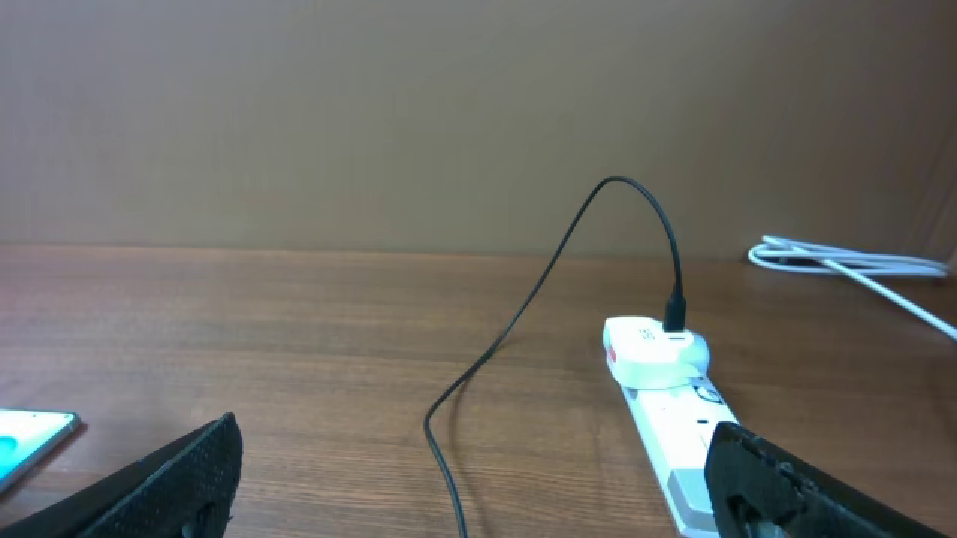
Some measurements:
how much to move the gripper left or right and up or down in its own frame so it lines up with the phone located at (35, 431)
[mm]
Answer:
It's 315 millimeters to the left and 178 millimeters down in the gripper's frame.
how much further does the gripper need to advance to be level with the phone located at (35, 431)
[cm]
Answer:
Roughly 19.0 centimeters.
